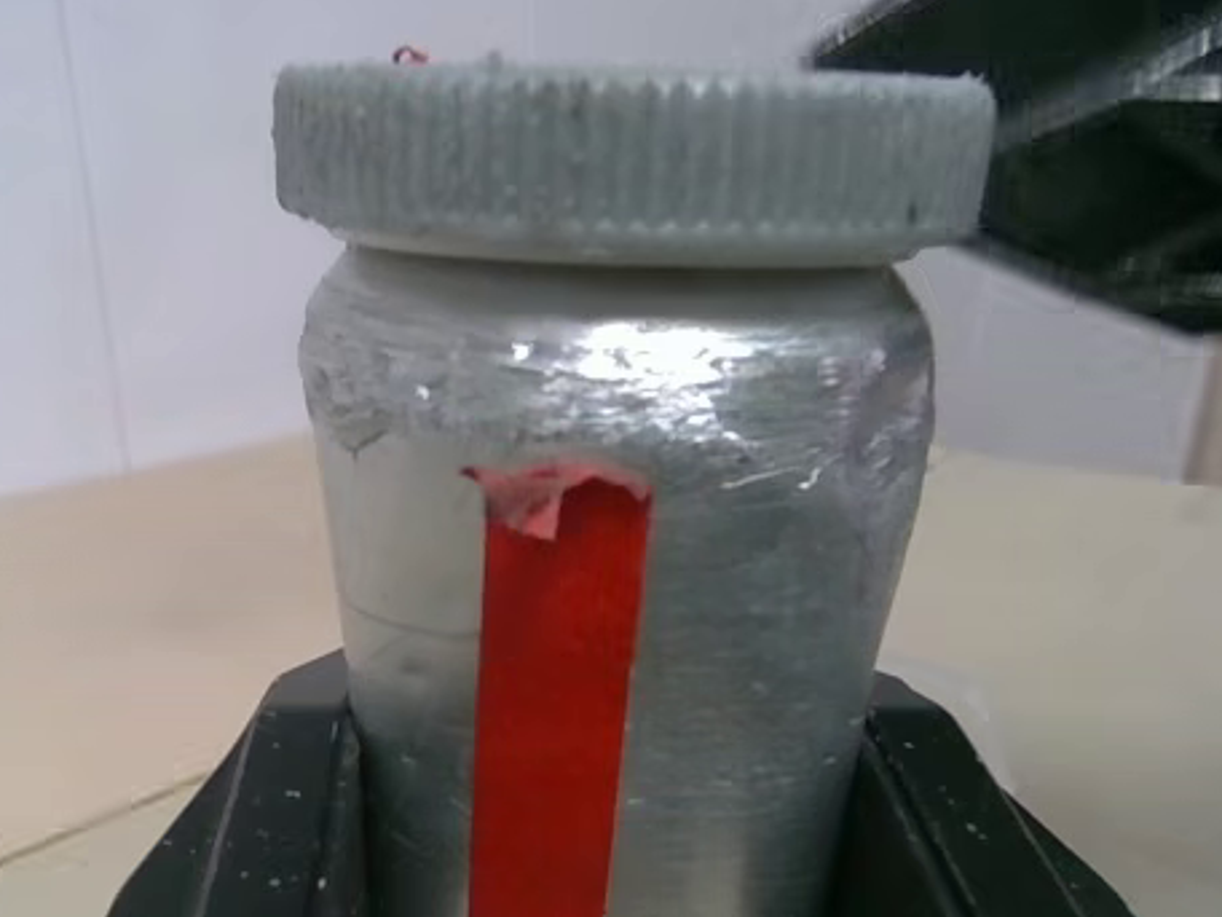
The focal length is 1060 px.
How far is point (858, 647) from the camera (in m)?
0.068
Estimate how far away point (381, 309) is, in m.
0.064
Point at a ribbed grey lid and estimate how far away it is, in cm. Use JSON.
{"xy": [633, 159], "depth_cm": 5.5}
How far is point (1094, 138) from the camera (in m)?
0.071
